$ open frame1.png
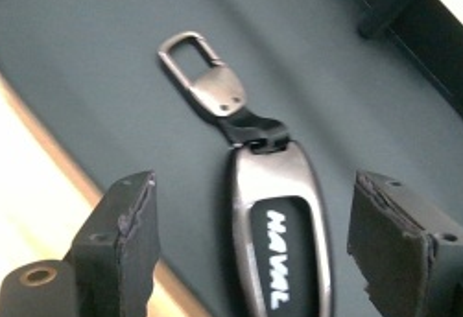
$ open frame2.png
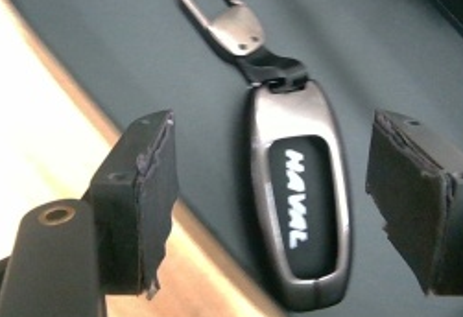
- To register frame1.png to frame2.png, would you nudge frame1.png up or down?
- Up.
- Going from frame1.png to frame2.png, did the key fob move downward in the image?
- No.
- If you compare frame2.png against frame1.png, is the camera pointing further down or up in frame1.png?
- Up.
